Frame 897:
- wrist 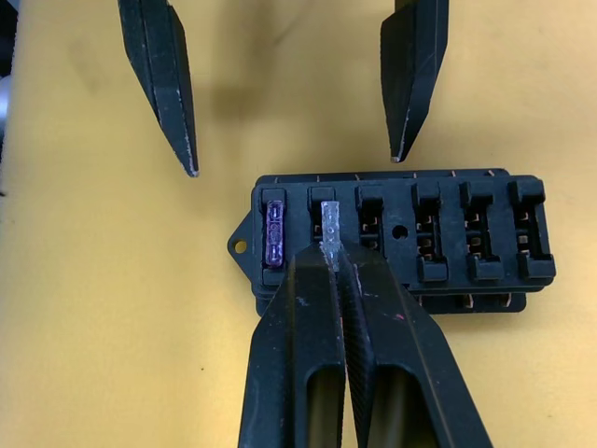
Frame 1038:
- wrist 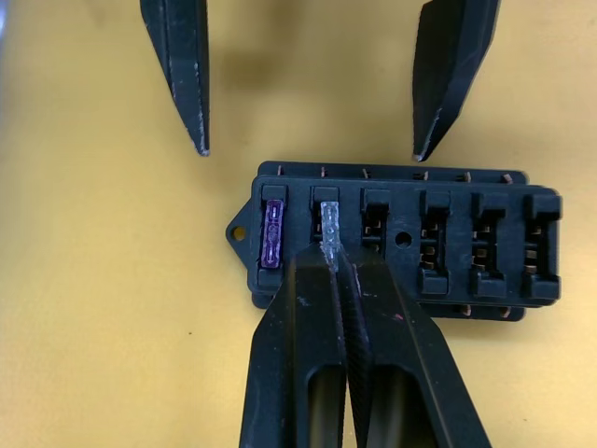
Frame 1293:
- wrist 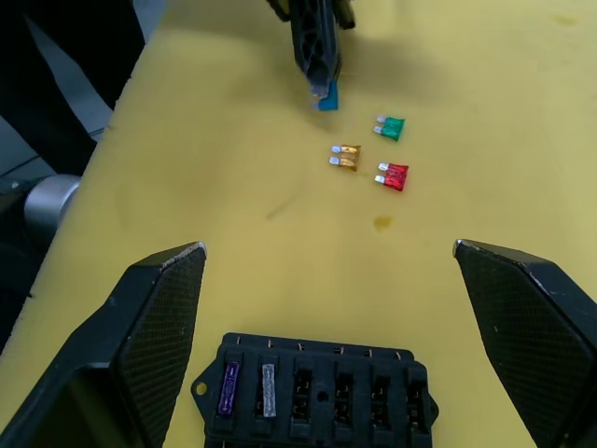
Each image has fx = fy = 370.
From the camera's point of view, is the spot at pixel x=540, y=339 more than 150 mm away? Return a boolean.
false

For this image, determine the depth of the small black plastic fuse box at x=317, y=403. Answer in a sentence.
The range from the camera to the small black plastic fuse box at x=317, y=403 is 145 mm.

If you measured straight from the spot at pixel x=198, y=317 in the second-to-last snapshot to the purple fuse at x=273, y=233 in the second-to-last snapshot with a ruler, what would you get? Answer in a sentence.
The straight-line distance between the spot at pixel x=198, y=317 in the second-to-last snapshot and the purple fuse at x=273, y=233 in the second-to-last snapshot is 47 mm.

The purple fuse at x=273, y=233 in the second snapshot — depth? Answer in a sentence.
In camera coordinates, the purple fuse at x=273, y=233 in the second snapshot has a depth of 102 mm.

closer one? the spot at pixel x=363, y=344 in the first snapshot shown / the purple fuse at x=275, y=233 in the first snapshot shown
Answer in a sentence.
Looking at the spot at pixel x=363, y=344 in the first snapshot shown and the purple fuse at x=275, y=233 in the first snapshot shown, the camera sits closer to the spot at pixel x=363, y=344 in the first snapshot shown.

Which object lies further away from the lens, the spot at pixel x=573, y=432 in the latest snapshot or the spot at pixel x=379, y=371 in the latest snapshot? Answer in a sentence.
Of the pair the spot at pixel x=573, y=432 in the latest snapshot and the spot at pixel x=379, y=371 in the latest snapshot, the one farther out is the spot at pixel x=379, y=371 in the latest snapshot.

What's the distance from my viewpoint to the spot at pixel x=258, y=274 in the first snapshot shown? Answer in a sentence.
The spot at pixel x=258, y=274 in the first snapshot shown sits 108 mm from the camera.

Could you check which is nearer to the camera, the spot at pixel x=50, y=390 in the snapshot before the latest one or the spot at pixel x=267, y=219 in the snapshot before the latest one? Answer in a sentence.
In the comparison between the spot at pixel x=50, y=390 in the snapshot before the latest one and the spot at pixel x=267, y=219 in the snapshot before the latest one, the closer to the camera is the spot at pixel x=267, y=219 in the snapshot before the latest one.

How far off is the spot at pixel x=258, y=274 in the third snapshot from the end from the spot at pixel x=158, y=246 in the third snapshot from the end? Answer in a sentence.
From the spot at pixel x=158, y=246 in the third snapshot from the end to the spot at pixel x=258, y=274 in the third snapshot from the end it is 50 mm.

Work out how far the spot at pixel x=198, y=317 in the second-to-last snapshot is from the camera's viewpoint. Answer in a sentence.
In camera coordinates, the spot at pixel x=198, y=317 in the second-to-last snapshot has a depth of 126 mm.

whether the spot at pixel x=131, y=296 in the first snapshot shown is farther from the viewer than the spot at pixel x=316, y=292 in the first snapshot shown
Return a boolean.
true

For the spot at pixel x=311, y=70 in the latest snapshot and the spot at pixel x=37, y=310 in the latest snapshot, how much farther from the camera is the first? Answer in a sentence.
Seen from the camera, the spot at pixel x=311, y=70 in the latest snapshot lies further off than the spot at pixel x=37, y=310 in the latest snapshot by about 38 mm.

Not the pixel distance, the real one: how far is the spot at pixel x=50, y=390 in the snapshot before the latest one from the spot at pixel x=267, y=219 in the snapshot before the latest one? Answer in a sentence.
The segment joining the spot at pixel x=50, y=390 in the snapshot before the latest one and the spot at pixel x=267, y=219 in the snapshot before the latest one has a length of 98 mm.

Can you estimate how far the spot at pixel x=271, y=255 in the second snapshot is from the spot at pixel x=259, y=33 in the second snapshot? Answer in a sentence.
The actual distance between the spot at pixel x=259, y=33 in the second snapshot and the spot at pixel x=271, y=255 in the second snapshot is close to 90 mm.

